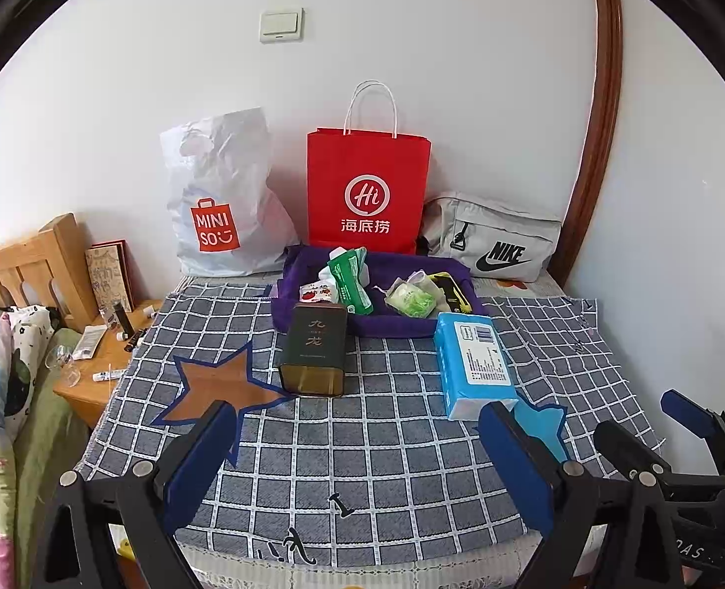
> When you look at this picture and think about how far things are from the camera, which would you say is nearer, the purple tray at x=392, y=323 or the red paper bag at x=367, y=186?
The purple tray is nearer the lens.
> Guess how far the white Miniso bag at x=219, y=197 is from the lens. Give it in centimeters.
45.0 cm or so.
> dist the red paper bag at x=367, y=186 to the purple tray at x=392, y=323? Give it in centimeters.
Best guess: 26.7 cm.
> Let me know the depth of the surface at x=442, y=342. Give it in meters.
0.418 m, roughly.
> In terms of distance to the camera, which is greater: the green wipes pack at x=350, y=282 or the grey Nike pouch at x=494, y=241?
the grey Nike pouch
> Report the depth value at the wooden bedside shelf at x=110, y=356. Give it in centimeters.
Roughly 57.4 cm.
